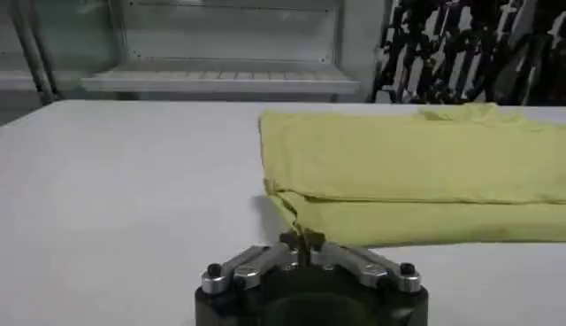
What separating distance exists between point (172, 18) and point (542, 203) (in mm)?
1297

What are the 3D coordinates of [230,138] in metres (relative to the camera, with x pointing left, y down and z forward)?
(0.074, -0.039, 0.402)

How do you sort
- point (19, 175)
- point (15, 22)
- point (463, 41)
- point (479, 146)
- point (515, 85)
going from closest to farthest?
point (19, 175) → point (479, 146) → point (15, 22) → point (463, 41) → point (515, 85)

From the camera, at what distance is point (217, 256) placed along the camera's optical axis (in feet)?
0.697

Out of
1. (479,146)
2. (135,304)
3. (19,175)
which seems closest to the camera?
(135,304)

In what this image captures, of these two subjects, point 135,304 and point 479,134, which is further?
point 479,134

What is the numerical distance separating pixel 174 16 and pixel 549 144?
1253mm

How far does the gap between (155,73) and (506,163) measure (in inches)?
40.27

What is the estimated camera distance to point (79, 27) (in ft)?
3.044

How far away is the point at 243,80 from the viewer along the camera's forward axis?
95.9 centimetres

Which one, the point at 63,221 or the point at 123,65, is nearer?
the point at 63,221

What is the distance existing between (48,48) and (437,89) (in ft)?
4.254

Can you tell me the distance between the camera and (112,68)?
3.594 feet

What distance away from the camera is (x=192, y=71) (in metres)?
1.053

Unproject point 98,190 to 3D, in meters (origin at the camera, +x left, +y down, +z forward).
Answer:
(0.181, 0.023, 0.283)

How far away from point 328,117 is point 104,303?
1.291 ft

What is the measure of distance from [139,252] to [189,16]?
1.202 m

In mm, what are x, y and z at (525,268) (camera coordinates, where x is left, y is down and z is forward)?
(-177, 74, 212)

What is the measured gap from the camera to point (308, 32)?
4.069 feet

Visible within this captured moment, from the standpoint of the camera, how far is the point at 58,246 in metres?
0.215

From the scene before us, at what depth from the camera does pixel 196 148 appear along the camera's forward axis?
0.373 metres

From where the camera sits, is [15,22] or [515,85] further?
[515,85]

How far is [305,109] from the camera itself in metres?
0.525
